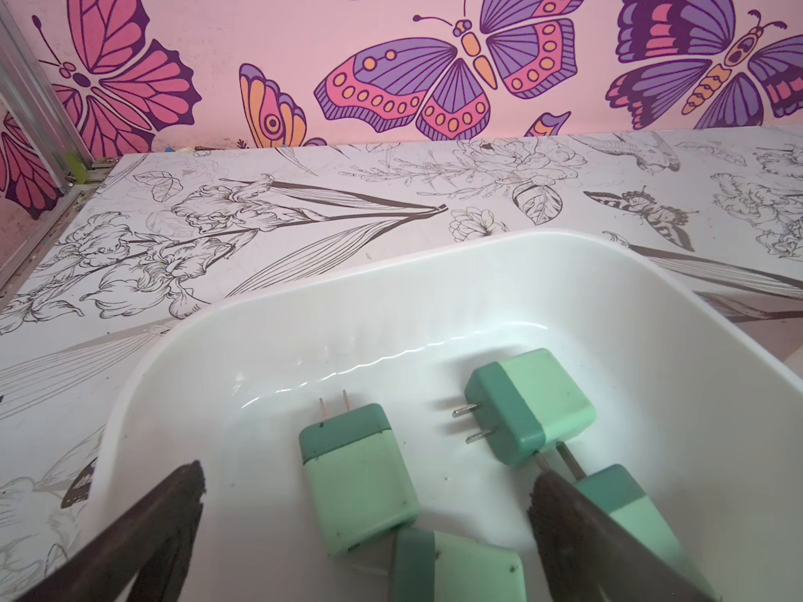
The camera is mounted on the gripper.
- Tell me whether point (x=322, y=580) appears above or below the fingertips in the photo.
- below
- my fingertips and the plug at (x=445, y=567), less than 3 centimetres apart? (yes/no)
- no
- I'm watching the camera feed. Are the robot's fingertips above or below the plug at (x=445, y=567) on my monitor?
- above
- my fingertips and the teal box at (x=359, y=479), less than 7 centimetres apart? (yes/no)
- yes
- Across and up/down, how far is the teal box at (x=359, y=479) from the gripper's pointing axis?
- left by 0.4 centimetres, then down by 3.9 centimetres
